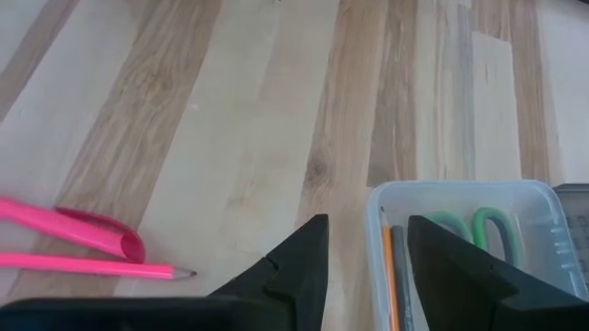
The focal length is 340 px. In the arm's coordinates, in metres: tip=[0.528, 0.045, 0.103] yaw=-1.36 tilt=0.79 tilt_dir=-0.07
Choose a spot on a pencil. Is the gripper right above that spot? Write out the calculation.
Pencil: at (13, 260)
Going straight down, the gripper lands at: (307, 268)
Error right in the picture ~ -0.149 m
Error up in the picture ~ -0.002 m
Picture right, in the arm's axes = (cos(yaw), sin(yaw)) = (cos(-1.36), sin(-1.36)) = (0.209, -0.978)
Picture up, in the arm's axes = (-sin(yaw), cos(yaw)) = (0.978, 0.209)
Move = error right * picture right + error up * picture up = -0.149 * (0.209, -0.978) + (-0.002) * (0.978, 0.209) = (-0.033, 0.145) m
Target = tip + move = (0.528, 0.045) + (-0.033, 0.145) = (0.495, 0.190) m
Distance to move = sqrt((-0.033)**2 + 0.145**2) = 0.149 m
Lined up (within 0.02 m)? 0.149 >= 0.02, so no
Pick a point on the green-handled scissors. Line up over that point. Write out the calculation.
Green-handled scissors: at (487, 213)
Going straight down, the gripper lands at: (307, 268)
Error right in the picture ~ 0.122 m
Error up in the picture ~ 0.038 m
Picture right, in the arm's axes = (cos(yaw), sin(yaw)) = (cos(-1.36), sin(-1.36)) = (0.209, -0.978)
Picture up, in the arm's axes = (-sin(yaw), cos(yaw)) = (0.978, 0.209)
Move = error right * picture right + error up * picture up = 0.122 * (0.209, -0.978) + 0.038 * (0.978, 0.209) = (0.063, -0.111) m
Target = tip + move = (0.528, 0.045) + (0.063, -0.111) = (0.591, -0.066) m
Distance to move = sqrt(0.063**2 + (-0.111)**2) = 0.128 m
Lined up before the move (within 0.02 m)? 0.128 >= 0.02, so no
